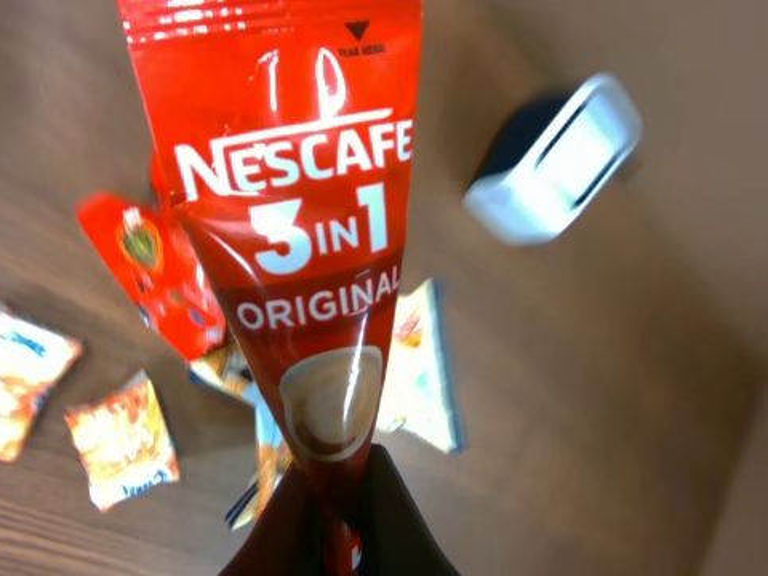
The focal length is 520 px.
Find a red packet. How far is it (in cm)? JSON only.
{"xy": [143, 245], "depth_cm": 28.6}
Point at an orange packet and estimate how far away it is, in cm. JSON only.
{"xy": [117, 426], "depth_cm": 30.5}
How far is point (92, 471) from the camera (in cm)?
30.1
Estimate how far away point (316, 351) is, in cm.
7.1
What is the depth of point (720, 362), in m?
0.797
